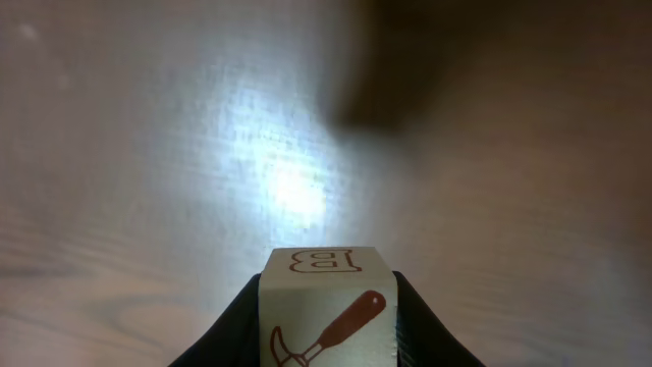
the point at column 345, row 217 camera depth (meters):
0.145
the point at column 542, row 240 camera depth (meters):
0.143
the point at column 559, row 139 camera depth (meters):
0.118
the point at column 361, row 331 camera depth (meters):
0.070
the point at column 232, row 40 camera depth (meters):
0.109
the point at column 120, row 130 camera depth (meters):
0.131
